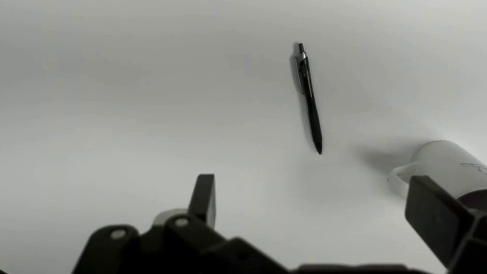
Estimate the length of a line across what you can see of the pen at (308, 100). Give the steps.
Actual span ≈ 14.1 cm
Edges: (298, 44), (319, 153)
Span in pixels = √((319 - 298)² + (153 - 44)²) = 111 px
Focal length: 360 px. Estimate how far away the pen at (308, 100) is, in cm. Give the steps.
Depth = focal length · actual span / span in pixels = 360 · 14.1 / 111 = 45.7 cm
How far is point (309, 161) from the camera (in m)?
0.48
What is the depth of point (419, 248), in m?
0.50
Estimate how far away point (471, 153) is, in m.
0.44
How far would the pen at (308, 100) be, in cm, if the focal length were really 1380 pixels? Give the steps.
Depth = focal length · actual span / span in pixels = 1380 · 14.1 / 111 = 175.3 cm
